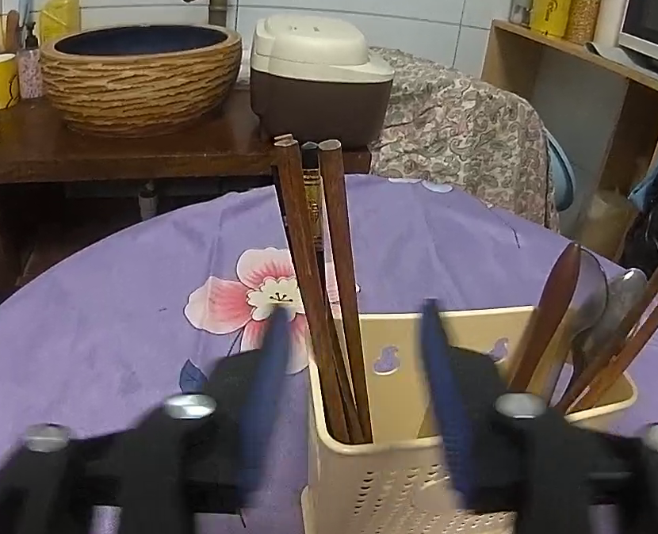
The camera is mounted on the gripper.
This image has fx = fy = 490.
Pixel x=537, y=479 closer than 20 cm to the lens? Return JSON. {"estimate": true}
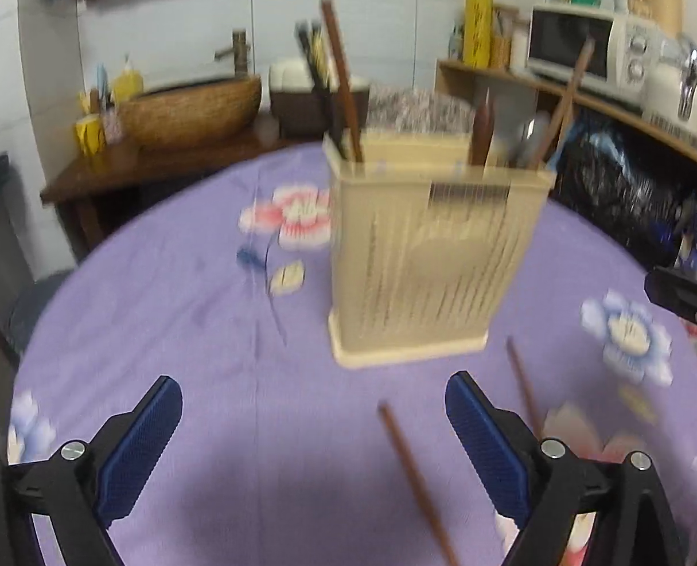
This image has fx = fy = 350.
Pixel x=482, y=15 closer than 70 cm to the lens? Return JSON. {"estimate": false}
